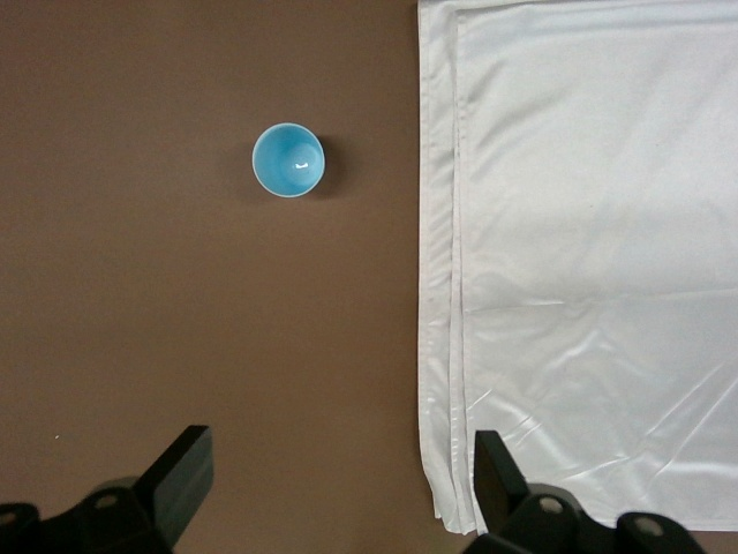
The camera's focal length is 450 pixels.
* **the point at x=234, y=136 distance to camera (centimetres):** 54.7
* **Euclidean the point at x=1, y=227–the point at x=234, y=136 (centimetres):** 33.2
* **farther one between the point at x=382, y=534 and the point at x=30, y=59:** point at x=382, y=534
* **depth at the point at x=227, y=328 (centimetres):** 59.4
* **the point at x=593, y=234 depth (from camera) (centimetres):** 55.5
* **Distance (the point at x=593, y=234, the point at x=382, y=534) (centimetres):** 51.1
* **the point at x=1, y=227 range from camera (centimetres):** 57.6
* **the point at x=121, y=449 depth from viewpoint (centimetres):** 63.6
